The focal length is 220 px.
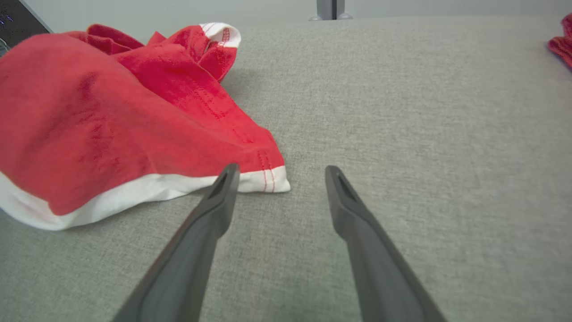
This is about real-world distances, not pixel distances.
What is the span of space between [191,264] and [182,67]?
131mm

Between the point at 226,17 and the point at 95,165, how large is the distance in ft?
1.95

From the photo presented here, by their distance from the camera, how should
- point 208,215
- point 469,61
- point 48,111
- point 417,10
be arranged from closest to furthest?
1. point 208,215
2. point 48,111
3. point 469,61
4. point 417,10

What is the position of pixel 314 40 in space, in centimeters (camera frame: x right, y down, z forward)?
(3.3, -12.8, 23.8)

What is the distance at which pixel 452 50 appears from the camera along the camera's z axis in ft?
0.63

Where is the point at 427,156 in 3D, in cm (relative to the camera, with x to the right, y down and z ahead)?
(8.7, -0.1, 13.2)

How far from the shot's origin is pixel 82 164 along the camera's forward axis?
11.8cm

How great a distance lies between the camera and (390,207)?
0.392 ft

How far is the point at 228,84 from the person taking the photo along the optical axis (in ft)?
0.67

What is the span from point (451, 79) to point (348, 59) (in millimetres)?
84

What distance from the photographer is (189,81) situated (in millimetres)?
152

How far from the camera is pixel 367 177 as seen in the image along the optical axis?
0.13 metres

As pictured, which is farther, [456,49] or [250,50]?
[250,50]

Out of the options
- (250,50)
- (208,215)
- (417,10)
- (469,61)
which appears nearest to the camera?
(208,215)

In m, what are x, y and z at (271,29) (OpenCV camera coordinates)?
(-0.017, -0.163, 0.278)

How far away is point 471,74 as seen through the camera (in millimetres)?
167

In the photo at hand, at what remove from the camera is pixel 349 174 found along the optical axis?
0.13 meters

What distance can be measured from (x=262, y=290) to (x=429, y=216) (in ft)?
0.31

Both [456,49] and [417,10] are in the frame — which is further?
[417,10]

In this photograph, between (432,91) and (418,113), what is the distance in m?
0.03

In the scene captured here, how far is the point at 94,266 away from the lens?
131mm

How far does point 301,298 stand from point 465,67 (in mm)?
209

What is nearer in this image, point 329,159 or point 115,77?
point 115,77
